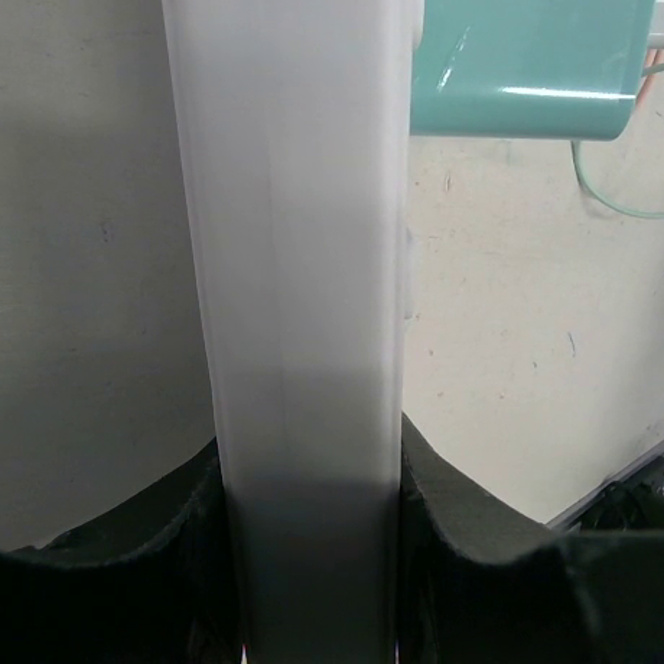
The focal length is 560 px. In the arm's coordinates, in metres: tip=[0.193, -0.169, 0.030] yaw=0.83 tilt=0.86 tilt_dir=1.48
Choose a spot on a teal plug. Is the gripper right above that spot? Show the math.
Teal plug: pixel (527, 45)
Where the gripper would land: (266, 381)
Gap right in the image ≈ 0.008 m
Gap up in the image ≈ 0.086 m
Image right, in the arm's axes = (cos(yaw), sin(yaw)) = (cos(0.83), sin(0.83)) = (0.675, 0.738)
Image up, in the arm's axes = (-sin(yaw), cos(yaw)) = (-0.738, 0.675)
Move = gap right × image right + gap up × image up = 0.008 × (0.675, 0.738) + 0.086 × (-0.738, 0.675) = (-0.058, 0.064) m
New position = tip + move = (0.193, -0.169) + (-0.058, 0.064) = (0.135, -0.105) m
Length of the move = √((-0.058)² + 0.064²) = 0.086 m
Lined up (within 0.02 m)? 0.086 ≥ 0.02, so no
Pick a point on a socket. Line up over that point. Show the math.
Socket: pixel (296, 230)
Where the gripper would land: (266, 381)
Gap right in the image ≈ -0.038 m, after correcting for the viewing angle (in raw pixels, the point is right of the landing spot)
Gap up in the image ≈ 0.060 m
Image right, in the arm's axes = (cos(yaw), sin(yaw)) = (cos(0.83), sin(0.83)) = (0.675, 0.738)
Image up, in the arm's axes = (-sin(yaw), cos(yaw)) = (-0.738, 0.675)
Move = gap right × image right + gap up × image up = -0.038 × (0.675, 0.738) + 0.060 × (-0.738, 0.675) = (-0.070, 0.012) m
New position = tip + move = (0.193, -0.169) + (-0.070, 0.012) = (0.123, -0.157) m
Length of the move = √((-0.070)² + 0.012²) = 0.071 m
Already lined up (within 0.02 m)? 0.071 ≥ 0.02, so no
